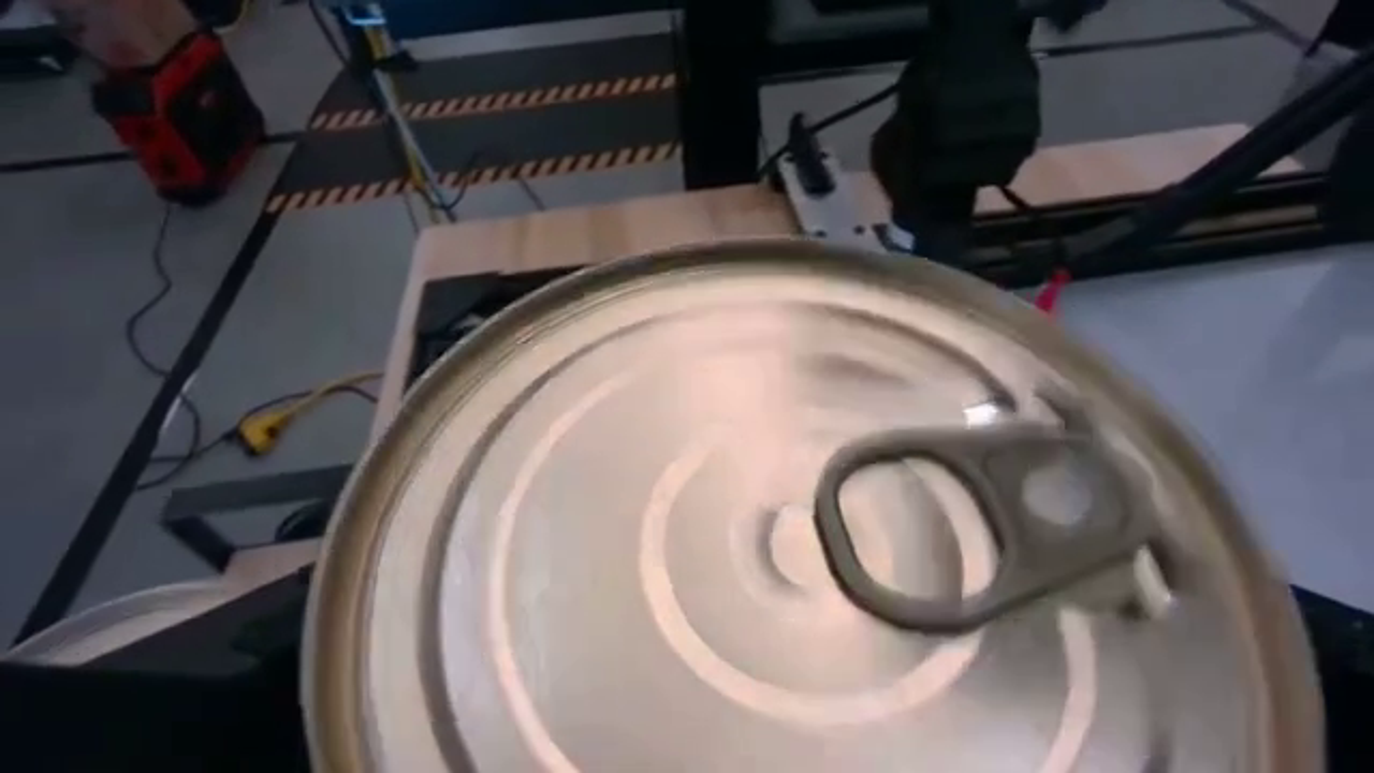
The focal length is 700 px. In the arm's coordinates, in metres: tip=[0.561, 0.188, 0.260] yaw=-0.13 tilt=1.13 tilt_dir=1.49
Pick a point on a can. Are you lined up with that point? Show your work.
Can: at (776, 522)
Spot straight below the gripper: (758, 514)
Offset right in the image ≈ 0.002 m
Offset up in the image ≈ -0.021 m
Image right, in the arm's axes = (cos(yaw), sin(yaw)) = (cos(-0.13), sin(-0.13)) = (0.992, -0.130)
Image up, in the arm's axes = (-sin(yaw), cos(yaw)) = (0.130, 0.992)
Move = offset right × image right + offset up × image up = 0.002 × (0.992, -0.130) + (-0.021) × (0.130, 0.992) = (-0.001, -0.021) m
Goal = tip + move = (0.561, 0.188) + (-0.001, -0.021) = (0.560, 0.167) m
Length of the move = √((-0.001)² + (-0.021)²) = 0.021 m
Lined up (within 0.02 m)? 0.021 ≥ 0.02, so no
